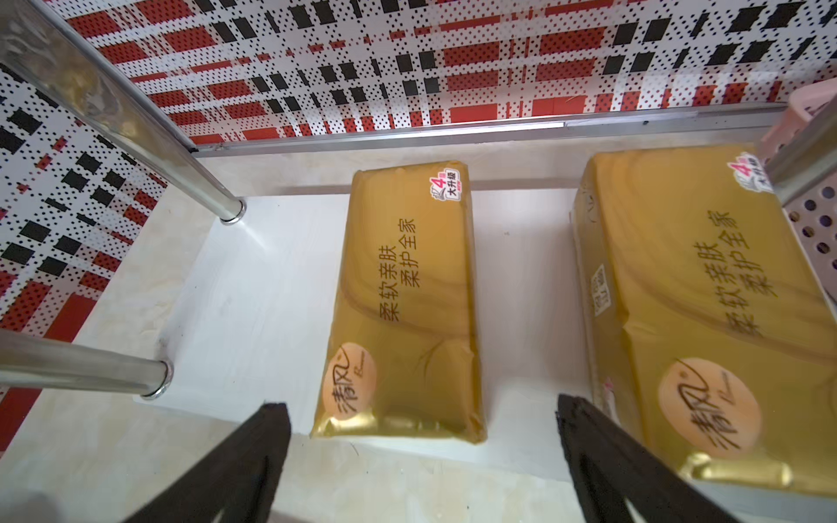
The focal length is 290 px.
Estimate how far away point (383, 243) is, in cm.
16.9
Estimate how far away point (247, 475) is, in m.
0.08
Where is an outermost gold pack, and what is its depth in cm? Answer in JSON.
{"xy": [402, 385], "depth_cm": 13.5}
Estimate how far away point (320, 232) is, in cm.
28.6
